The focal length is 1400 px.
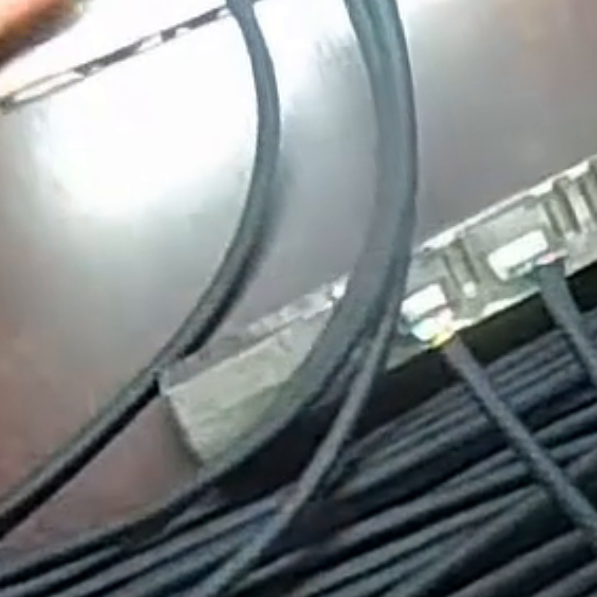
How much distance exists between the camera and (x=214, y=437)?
0.262 meters

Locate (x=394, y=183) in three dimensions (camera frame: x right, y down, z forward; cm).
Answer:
(1.8, -2.1, 25.7)

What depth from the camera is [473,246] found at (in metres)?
0.264

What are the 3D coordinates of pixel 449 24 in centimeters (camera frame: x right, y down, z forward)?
(3.8, -6.9, 34.7)

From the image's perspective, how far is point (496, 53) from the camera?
349 mm

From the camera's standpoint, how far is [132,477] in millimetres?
279

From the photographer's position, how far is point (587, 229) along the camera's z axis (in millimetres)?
267

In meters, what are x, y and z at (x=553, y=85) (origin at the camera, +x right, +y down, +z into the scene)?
(0.065, -0.054, 0.350)

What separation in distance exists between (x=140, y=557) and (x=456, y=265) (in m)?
0.079

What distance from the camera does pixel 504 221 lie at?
0.264 metres

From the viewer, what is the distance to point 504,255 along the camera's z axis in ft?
0.862

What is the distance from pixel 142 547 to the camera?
263 millimetres

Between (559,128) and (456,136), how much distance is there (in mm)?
27

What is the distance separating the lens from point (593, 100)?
1.151ft

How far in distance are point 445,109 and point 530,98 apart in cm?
2.2

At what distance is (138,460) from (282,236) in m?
0.053
